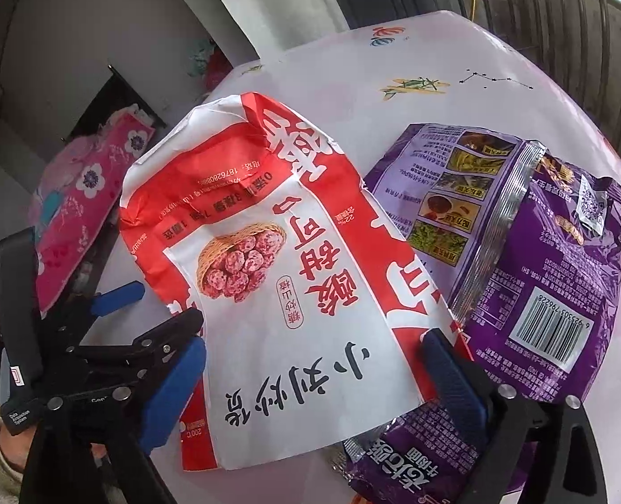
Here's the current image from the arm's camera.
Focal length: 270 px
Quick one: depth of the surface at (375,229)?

14.0 cm

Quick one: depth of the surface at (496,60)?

19.0 cm

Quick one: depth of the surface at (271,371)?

12.7 cm

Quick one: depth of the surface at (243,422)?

11.9 cm

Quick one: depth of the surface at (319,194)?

15.6 cm

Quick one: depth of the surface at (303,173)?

15.5 cm

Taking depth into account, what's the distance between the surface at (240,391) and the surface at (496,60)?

37.5 cm

